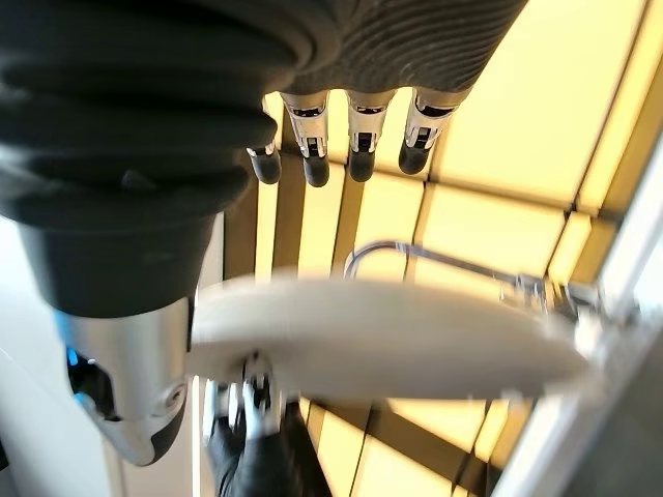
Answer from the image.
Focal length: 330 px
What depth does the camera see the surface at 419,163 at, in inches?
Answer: ~6.5 inches
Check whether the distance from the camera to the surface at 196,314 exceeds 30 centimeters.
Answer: no
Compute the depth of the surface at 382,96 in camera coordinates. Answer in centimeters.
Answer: ~11.6 centimeters
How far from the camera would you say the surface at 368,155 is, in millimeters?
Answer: ~174 millimeters
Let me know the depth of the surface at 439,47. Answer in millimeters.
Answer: ~70 millimeters
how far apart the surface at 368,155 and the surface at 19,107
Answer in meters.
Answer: ~0.152 meters
